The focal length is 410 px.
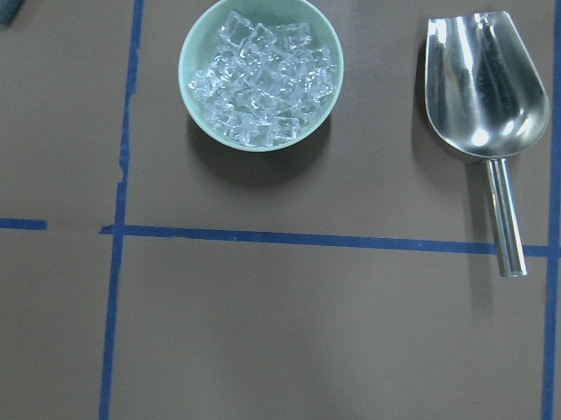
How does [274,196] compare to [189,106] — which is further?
[274,196]

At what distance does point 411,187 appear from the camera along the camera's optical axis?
14.90 inches

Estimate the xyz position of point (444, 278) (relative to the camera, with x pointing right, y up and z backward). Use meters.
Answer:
(0.149, -0.062, -0.373)

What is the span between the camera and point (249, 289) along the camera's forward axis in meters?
0.384

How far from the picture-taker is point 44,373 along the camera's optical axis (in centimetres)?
39.2

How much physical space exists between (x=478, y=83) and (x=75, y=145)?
379 millimetres

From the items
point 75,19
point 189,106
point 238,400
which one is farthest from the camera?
point 75,19

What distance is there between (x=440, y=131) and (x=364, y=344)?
0.658ft

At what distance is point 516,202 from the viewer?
372 mm

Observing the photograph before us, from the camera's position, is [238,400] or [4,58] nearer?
[238,400]

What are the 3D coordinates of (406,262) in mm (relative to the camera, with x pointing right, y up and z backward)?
(115, -48, -376)

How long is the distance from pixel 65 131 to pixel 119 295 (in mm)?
168

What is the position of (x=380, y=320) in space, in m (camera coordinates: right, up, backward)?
(0.091, -0.101, -0.375)

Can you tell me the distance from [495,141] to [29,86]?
439 mm

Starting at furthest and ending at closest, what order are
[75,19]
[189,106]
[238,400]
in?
[75,19] → [238,400] → [189,106]

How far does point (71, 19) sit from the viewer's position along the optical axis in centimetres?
40.7

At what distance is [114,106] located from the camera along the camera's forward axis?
400 millimetres

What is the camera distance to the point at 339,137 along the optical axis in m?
0.385

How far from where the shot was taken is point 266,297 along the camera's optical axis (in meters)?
0.382

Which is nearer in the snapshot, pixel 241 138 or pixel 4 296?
pixel 241 138

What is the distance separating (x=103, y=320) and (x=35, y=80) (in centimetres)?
24.6

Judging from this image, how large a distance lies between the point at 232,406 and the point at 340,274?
0.156 meters

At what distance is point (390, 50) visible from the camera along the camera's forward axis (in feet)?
1.265
